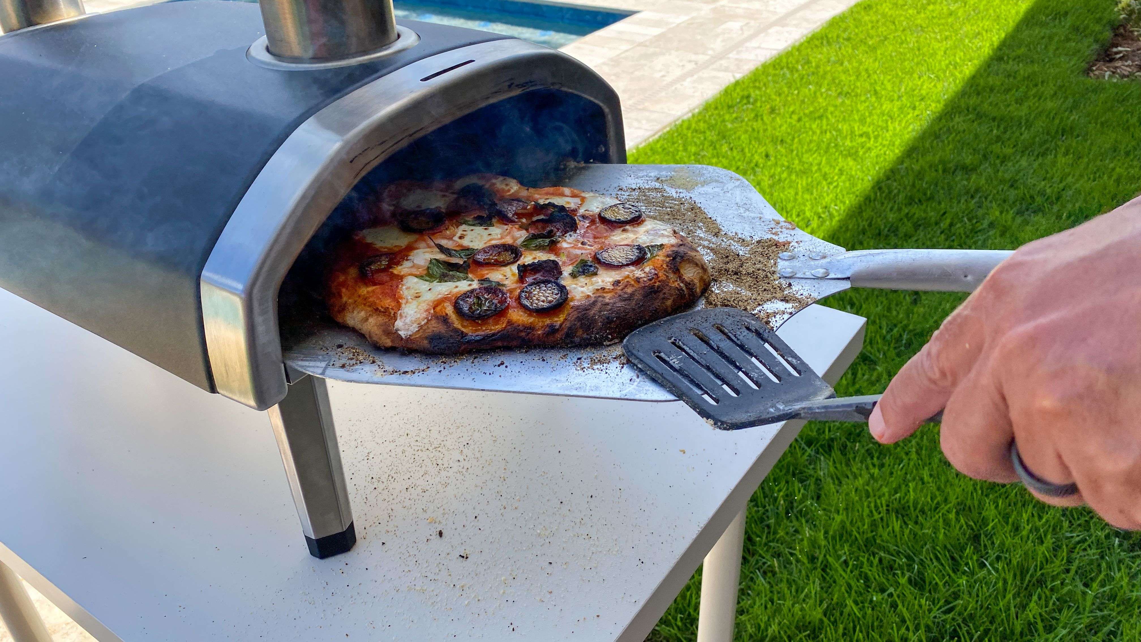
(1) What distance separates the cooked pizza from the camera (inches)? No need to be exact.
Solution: 30 inches
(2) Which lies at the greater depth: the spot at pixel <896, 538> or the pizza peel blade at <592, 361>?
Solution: the spot at pixel <896, 538>
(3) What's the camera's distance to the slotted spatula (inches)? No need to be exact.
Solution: 24 inches
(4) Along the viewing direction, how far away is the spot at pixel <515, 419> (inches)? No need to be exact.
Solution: 34 inches
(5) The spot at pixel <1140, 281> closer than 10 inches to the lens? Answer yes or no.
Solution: no
